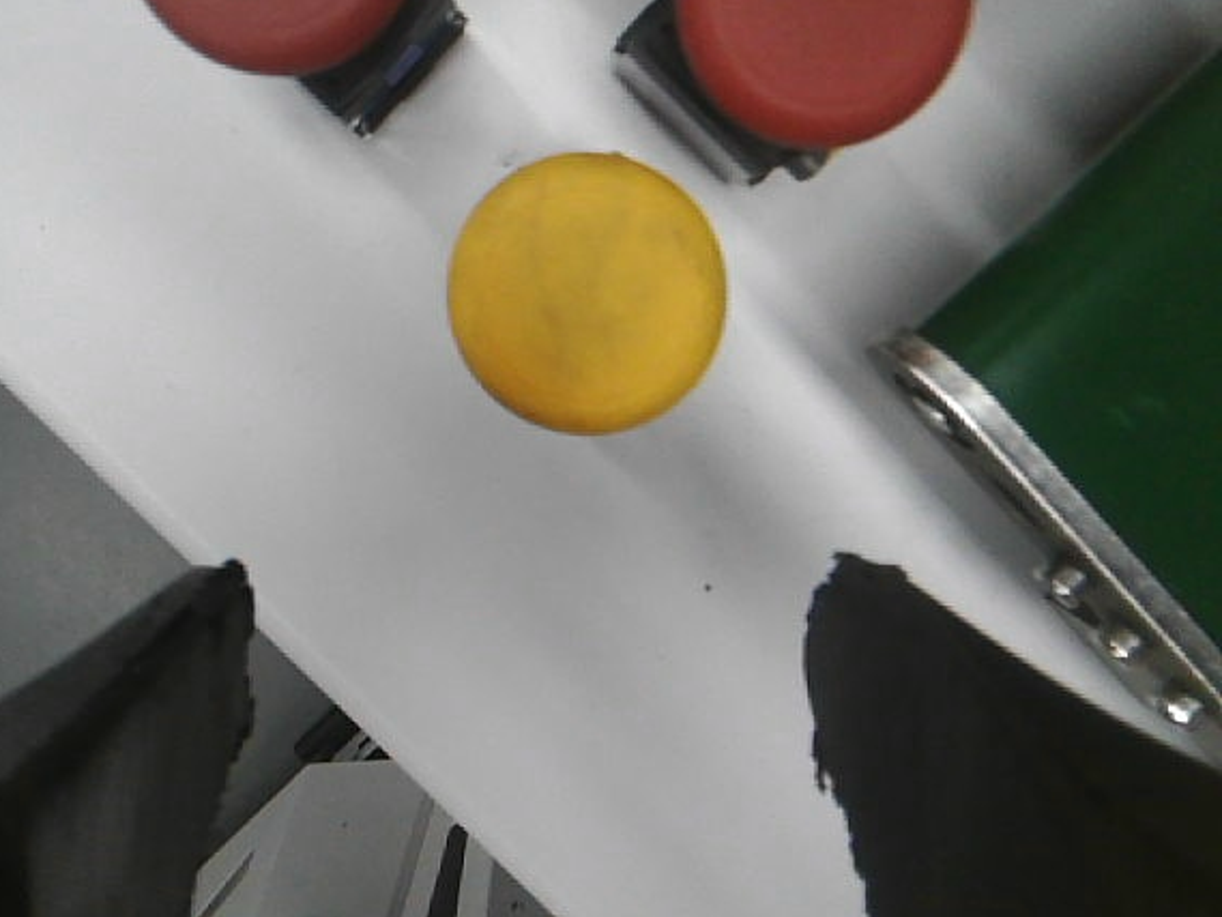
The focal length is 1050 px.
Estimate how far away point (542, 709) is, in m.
0.23
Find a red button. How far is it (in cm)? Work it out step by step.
Position in the image: (823, 31)
Edge pixels: (681, 36), (963, 36)
Apparent span = 963 - 681 = 282 px
Physical span ≈ 3.6 cm
Depth = focal length · physical span / apparent span = 1050 · 3.6 / 282 = 13.4 cm
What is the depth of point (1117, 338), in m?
0.15
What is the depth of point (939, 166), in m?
0.21
